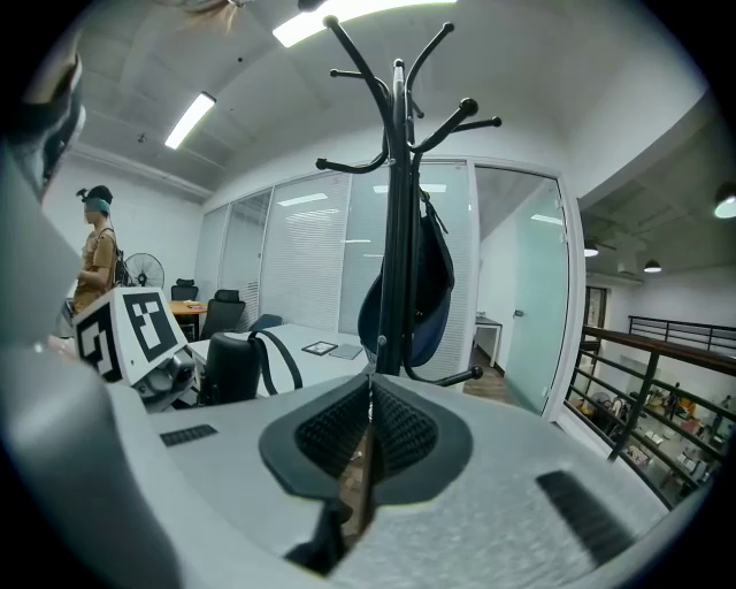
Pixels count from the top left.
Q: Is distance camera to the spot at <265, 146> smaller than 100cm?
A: no
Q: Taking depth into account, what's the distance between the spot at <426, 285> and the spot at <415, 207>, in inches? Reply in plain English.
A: distance from the spot at <426, 285> to the spot at <415, 207> is roughly 4.8in
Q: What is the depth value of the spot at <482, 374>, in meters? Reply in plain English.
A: Relative to the camera, the spot at <482, 374> sits at a depth of 0.222m.
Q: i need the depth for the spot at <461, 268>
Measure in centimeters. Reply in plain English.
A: The spot at <461, 268> lies at roughly 127.2cm from the camera.
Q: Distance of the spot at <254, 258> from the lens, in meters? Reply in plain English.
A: The spot at <254, 258> appears at a camera distance of 1.956m.
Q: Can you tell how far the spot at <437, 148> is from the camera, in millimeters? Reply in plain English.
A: The estimated depth of the spot at <437, 148> from the camera is 1311mm.
